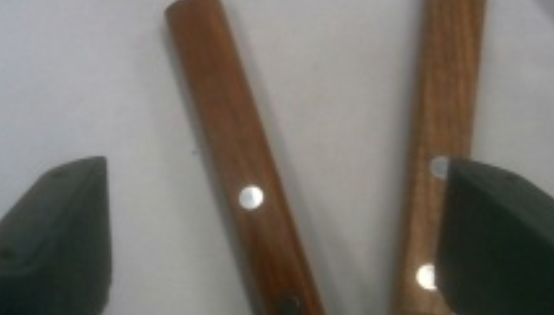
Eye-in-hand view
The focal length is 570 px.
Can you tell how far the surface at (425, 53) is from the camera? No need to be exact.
From the viewpoint of this photo, the surface at (425, 53) is 153 millimetres away.
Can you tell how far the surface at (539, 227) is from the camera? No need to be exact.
From the viewpoint of this photo, the surface at (539, 227) is 77 millimetres away.
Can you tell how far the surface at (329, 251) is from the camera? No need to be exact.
From the viewpoint of this photo, the surface at (329, 251) is 144 millimetres away.
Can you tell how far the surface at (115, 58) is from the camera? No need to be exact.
From the viewpoint of this photo, the surface at (115, 58) is 160 millimetres away.
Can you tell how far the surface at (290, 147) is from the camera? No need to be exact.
From the viewpoint of this photo, the surface at (290, 147) is 153 millimetres away.
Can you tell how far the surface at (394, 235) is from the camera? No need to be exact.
From the viewpoint of this photo, the surface at (394, 235) is 146 millimetres away.
